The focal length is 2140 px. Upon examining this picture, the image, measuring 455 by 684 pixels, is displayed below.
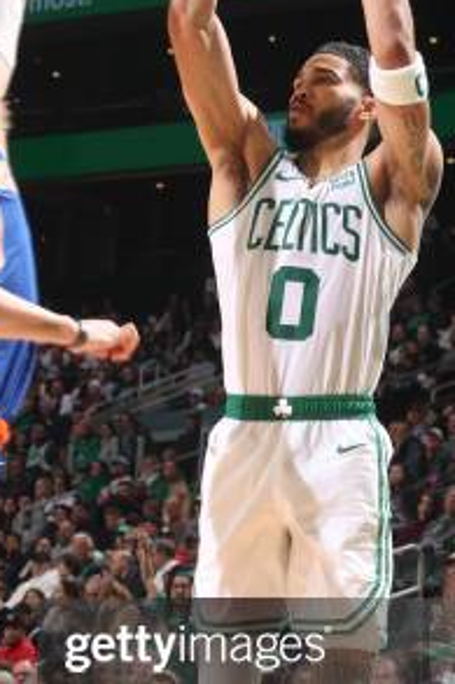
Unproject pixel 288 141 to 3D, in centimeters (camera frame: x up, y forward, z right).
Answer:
(57, 613, 17)

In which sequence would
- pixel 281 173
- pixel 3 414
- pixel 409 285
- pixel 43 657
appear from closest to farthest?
pixel 3 414 → pixel 281 173 → pixel 43 657 → pixel 409 285

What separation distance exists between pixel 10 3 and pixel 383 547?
5.78ft

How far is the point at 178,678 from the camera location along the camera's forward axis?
6.13 meters

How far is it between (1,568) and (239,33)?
595 inches

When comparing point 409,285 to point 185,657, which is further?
point 409,285

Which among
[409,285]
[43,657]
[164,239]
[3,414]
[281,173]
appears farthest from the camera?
[164,239]

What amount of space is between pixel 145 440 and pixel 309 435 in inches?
534

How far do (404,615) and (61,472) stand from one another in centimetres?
1274

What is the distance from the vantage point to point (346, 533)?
227 inches

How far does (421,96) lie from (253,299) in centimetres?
72

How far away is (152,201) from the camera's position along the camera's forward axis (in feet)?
99.8

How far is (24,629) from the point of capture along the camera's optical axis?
12398 millimetres

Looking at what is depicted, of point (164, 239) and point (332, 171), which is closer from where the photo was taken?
point (332, 171)

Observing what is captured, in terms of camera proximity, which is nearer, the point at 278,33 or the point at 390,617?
the point at 390,617

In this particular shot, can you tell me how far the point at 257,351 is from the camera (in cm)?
596

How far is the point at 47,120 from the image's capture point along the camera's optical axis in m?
30.8

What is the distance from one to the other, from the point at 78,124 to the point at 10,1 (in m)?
25.1

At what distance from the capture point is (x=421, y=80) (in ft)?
19.1

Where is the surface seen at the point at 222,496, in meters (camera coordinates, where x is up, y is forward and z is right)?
(-0.43, 5.90, -0.01)

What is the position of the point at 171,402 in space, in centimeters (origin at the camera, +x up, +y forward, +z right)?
(-62, 2185, -57)

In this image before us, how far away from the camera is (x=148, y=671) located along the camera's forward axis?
20.2ft

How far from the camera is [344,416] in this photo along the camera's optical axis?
587 centimetres
